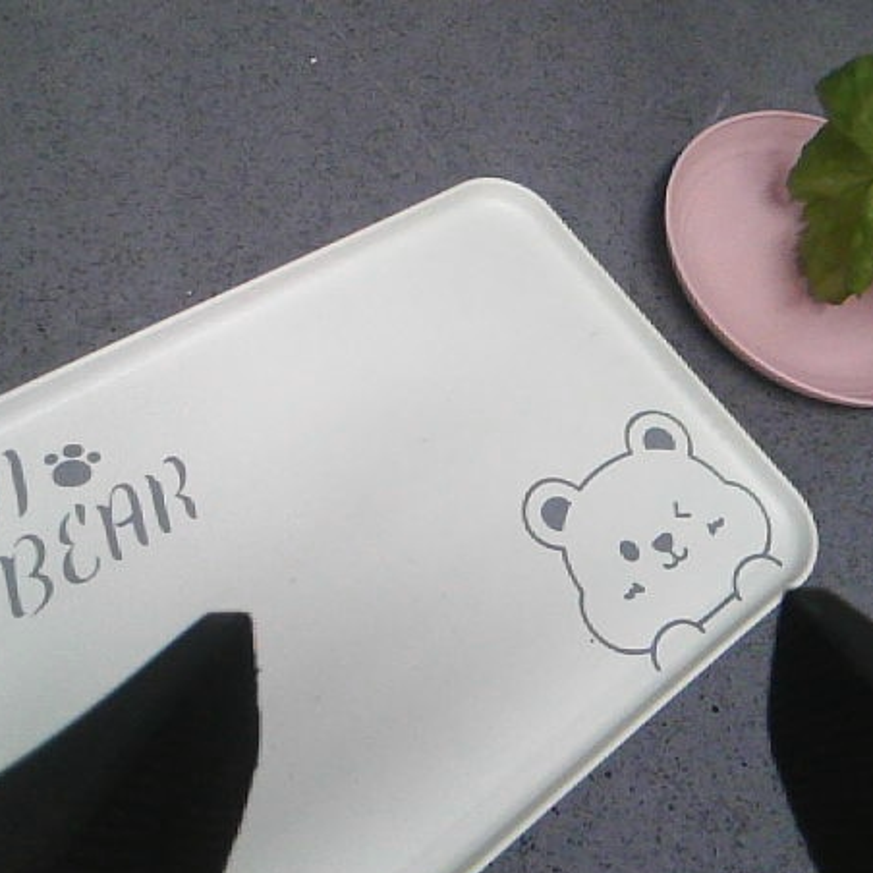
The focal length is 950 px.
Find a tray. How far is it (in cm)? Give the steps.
Position in the image: (422, 449)
Opposite edges: (95, 355), (515, 837)
Apparent size = √((515 - 95)² + (837 - 355)²) = 639 px
Real size ≈ 26.8 cm
Distance from the camera = focal length × real size / apparent size = 950 × 26.8 / 639 = 39.8 cm
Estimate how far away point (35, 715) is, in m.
0.356
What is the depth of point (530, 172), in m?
0.538
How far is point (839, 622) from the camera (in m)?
0.108
